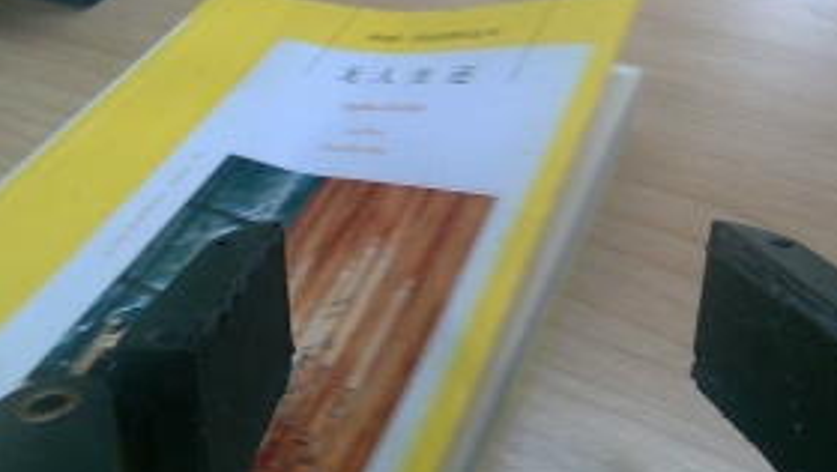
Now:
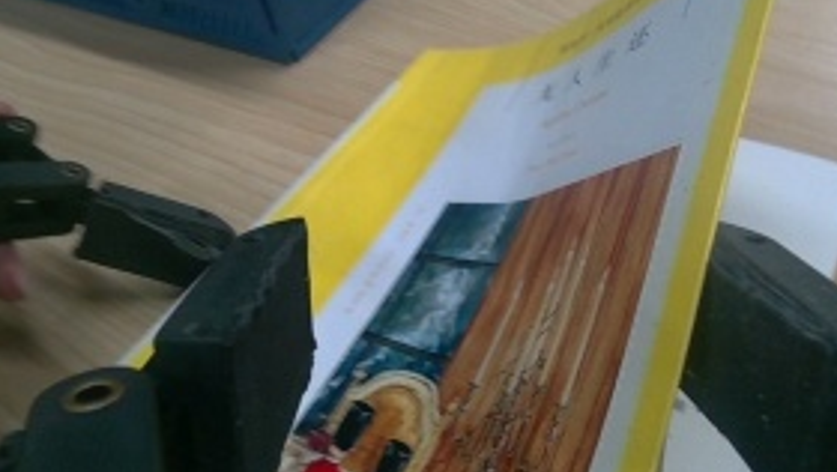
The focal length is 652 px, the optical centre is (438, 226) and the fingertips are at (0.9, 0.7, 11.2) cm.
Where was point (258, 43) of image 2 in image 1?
out of view
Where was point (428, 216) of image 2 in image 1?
[207, 164]
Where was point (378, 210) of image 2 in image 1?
[150, 150]
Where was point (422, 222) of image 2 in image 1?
[200, 169]
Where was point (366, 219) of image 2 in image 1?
[136, 158]
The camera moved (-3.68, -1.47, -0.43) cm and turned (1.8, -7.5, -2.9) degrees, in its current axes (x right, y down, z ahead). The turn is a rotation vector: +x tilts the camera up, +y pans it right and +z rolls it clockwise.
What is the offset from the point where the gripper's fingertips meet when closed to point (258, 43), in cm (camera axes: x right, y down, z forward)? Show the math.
In image 1: out of view, so can't triangulate
Estimated depth ≈ 27.3 cm
Right of the camera = (x − centre x) × depth ÷ focal length = (258 − 438) × 27.3 ÷ 652 = -7.5 cm
Down from the camera = (y − centre y) × depth ÷ focal length = (43 − 226) × 27.3 ÷ 652 = -7.7 cm
From the fingertips = (right, down, depth) − fingertips = (-7.5, -7.7, 27.3) − (0.9, 0.7, 11.2) = (-8.4, -8.4, 16.1) cm
Between the fingers? no
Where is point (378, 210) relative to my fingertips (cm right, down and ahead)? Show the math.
In image 1: (150, 150)
Lens distortion: small
Without the rotation = (150, 150) rotated by (-1.8, 7.5, 2.9) degrees = (251, 162)
Shift in x = 251 − 378 = -127 px
Pixels from centre = 251 − 438 = -187 px
Depth = (focal length × move right − pixels from centre × move ahead) ÷ shift = (652 × (-3.68) − (-187) × (-0.43)) ÷ (-127) = (-2399.36 − 80.41) ÷ (-127) = -2479.77 ÷ (-127) = 19.5 cm
Right of the camera = (x − centre x) × depth ÷ focal length = (378 − 438) × 19.5 ÷ 652 = -1.8 cm
Down from the camera = (y − centre y) × depth ÷ focal length = (210 − 226) × 19.5 ÷ 652 = -0.5 cm
From the fingertips = (right, down, depth) − fingertips = (-1.8, -0.5, 19.5) − (0.9, 0.7, 11.2) = (-2.7, -1.2, 8.3) cm
Between the fingers? no
